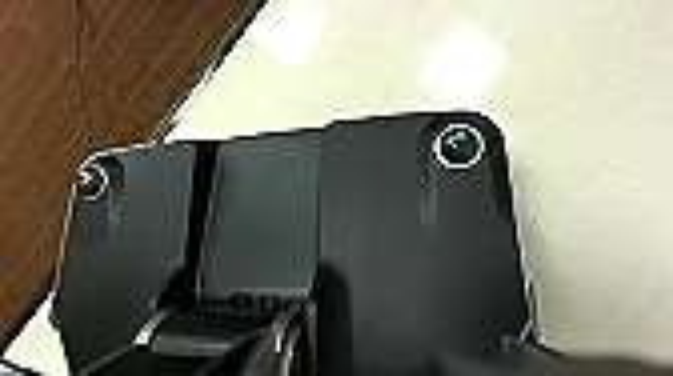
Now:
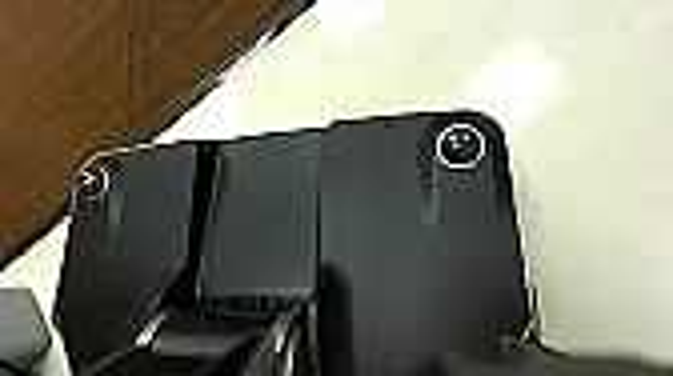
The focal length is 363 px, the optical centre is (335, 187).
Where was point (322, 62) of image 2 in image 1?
[271, 73]
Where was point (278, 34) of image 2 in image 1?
[224, 58]
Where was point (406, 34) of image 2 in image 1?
[342, 28]
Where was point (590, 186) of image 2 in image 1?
[545, 121]
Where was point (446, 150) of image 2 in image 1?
moved
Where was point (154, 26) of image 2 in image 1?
[105, 80]
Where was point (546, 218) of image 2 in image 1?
[514, 160]
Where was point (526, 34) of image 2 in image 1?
[450, 1]
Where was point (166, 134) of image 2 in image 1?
hidden
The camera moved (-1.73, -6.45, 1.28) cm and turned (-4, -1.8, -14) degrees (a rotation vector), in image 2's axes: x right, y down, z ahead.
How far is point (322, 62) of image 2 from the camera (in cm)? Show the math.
Match in image 1: (271, 73)
Lens distortion: small
Without the rotation = (271, 73) rotated by (4, 1.8, 14) degrees = (314, 34)
Parallax in y = 34 - 62 = -28 px
Pixels from centre = 34 - 187 = -153 px
Depth = (focal length * move down - pixels from centre * move ahead) / parallax = (363 * (-6.45) - (-153) * 1.28) / (-28) = (-2341.35 - (-195.84)) / (-28) = -2145.51 / (-28) = 76.6 cm
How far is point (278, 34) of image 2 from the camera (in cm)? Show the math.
Match in image 1: (224, 58)
Lens distortion: small
Without the rotation = (224, 58) rotated by (4, 1.8, 14) degrees = (271, 8)
Parallax in y = 8 - 34 = -26 px
Pixels from centre = 8 - 187 = -179 px
Depth = (focal length * move down - pixels from centre * move ahead) / parallax = (363 * (-6.45) - (-179) * 1.28) / (-26) = (-2341.35 - (-229.12)) / (-26) = -2112.23 / (-26) = 81.2 cm
